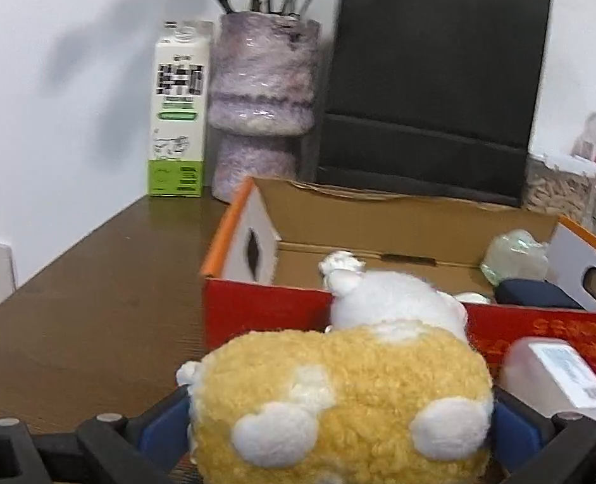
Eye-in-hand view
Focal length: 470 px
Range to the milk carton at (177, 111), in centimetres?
Around 58.1 centimetres.
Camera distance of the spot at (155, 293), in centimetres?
Around 36.7 centimetres.
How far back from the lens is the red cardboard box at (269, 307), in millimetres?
Around 237 millimetres.
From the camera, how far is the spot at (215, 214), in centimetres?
Around 56.9 centimetres.
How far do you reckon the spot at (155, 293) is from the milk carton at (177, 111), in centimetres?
Around 30.2 centimetres.
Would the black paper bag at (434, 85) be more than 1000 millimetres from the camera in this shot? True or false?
False.
